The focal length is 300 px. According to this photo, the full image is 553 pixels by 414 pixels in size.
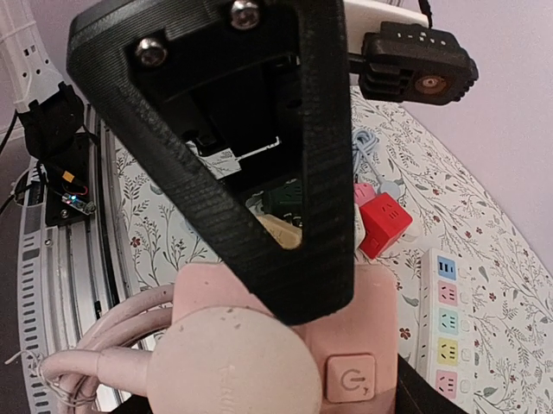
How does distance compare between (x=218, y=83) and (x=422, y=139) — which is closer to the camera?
(x=218, y=83)

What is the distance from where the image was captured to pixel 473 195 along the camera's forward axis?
54.4cm

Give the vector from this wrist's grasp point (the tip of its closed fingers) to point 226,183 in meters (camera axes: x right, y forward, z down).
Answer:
(-0.030, 0.073, -0.065)

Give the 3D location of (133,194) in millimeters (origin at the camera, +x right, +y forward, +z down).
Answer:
(-208, 392, -16)

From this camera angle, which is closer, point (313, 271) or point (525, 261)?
point (313, 271)

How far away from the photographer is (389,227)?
0.36 metres

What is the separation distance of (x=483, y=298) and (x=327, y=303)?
474mm

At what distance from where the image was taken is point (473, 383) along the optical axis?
28.6 cm

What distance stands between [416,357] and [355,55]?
35.0cm

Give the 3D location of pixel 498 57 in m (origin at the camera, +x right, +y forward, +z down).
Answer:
(0.471, 0.448, -0.316)

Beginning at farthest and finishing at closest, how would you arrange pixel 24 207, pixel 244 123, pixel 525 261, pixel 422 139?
pixel 422 139
pixel 525 261
pixel 24 207
pixel 244 123

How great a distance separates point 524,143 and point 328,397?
2.183ft

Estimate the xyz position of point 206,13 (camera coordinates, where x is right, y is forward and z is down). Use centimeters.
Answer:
(-1.5, 5.0, -4.0)

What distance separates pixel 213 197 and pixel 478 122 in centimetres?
70.8

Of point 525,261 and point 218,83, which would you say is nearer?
point 218,83

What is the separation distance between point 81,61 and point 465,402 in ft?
1.38

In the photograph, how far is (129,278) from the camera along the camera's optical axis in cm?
31.4

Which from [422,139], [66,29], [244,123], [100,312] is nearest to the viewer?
[244,123]

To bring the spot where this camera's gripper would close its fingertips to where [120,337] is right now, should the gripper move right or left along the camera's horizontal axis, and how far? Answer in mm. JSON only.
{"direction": "left", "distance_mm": 48}

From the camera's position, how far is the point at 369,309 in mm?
68

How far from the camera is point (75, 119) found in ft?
1.03

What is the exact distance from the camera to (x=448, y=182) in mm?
551

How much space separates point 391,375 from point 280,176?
122 millimetres

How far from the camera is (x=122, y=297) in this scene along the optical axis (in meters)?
0.30

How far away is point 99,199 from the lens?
374mm

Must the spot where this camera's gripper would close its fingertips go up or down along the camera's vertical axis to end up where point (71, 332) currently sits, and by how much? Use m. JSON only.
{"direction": "down", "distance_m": 0.089}

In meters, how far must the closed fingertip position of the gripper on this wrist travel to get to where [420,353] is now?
0.30
